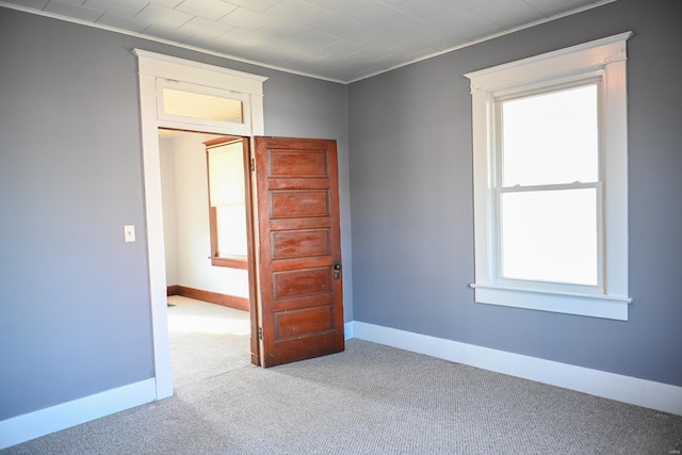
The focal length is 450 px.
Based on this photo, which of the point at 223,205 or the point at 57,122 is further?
the point at 223,205

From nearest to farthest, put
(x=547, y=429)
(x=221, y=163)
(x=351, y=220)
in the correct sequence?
1. (x=547, y=429)
2. (x=351, y=220)
3. (x=221, y=163)

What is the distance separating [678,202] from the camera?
9.29 feet

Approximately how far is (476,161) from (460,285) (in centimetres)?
108

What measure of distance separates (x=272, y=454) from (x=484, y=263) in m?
2.24

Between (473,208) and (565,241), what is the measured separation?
76 cm

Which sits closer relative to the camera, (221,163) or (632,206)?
(632,206)

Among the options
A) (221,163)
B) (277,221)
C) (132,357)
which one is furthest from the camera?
(221,163)

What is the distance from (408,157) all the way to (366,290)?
1480 mm

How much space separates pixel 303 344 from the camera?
417 centimetres

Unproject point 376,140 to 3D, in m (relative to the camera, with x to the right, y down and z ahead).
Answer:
(0.36, -0.89, 4.57)

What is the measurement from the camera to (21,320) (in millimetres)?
2855

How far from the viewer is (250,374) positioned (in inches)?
152

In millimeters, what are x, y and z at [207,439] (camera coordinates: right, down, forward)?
(-824, 1306, 2766)

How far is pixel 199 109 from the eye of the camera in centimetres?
398

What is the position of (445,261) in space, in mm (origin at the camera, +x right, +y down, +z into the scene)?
(948, 308, 4055)

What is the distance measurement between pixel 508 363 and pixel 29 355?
3468 millimetres

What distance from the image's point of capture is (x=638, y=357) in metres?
3.02

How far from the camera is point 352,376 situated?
3736 millimetres

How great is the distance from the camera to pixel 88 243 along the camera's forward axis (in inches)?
123

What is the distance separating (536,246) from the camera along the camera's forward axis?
3562 millimetres

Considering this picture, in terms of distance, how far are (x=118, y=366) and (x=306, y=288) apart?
5.46 ft

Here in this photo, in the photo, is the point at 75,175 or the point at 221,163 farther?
the point at 221,163
